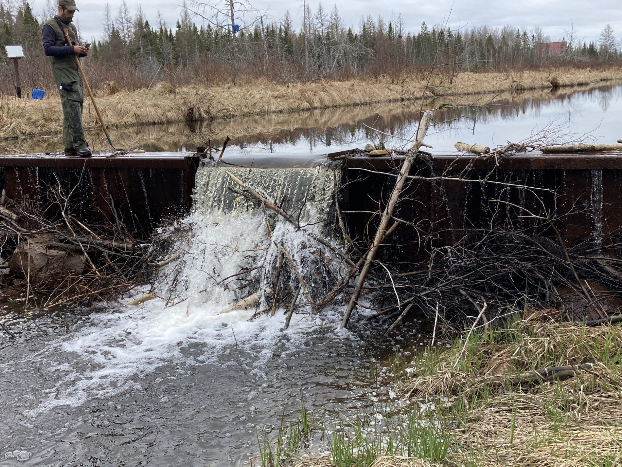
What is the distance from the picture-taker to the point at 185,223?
7101 mm

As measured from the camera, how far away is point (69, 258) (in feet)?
21.9

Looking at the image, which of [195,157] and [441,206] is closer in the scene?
[441,206]

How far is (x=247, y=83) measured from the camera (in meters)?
23.8

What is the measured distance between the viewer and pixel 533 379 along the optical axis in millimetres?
3922

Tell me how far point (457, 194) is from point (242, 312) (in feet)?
7.71

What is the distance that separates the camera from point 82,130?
8.07 meters

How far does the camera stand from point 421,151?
6.31m

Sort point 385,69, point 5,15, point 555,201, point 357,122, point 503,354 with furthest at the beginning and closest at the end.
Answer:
point 5,15
point 385,69
point 357,122
point 555,201
point 503,354

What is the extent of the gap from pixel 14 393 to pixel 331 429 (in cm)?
231

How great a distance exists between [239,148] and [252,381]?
24.6ft

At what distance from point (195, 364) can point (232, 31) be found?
24.0 meters

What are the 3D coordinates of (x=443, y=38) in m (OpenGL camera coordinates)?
(1.53, 2.24, -7.16)

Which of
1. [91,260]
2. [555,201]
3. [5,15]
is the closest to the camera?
[555,201]

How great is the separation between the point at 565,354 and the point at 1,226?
21.0ft

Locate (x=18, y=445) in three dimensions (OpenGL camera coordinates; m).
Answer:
(-1.76, -1.28, -3.70)

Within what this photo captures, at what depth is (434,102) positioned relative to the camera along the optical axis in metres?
21.8

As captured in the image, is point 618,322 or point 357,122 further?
point 357,122

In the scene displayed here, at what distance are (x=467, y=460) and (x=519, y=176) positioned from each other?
11.2 ft

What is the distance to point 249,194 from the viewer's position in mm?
6629

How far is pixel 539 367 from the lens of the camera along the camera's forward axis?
4087 millimetres

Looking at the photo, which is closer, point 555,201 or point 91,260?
point 555,201

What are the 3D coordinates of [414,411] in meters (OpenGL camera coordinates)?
(0.57, -0.99, -3.48)
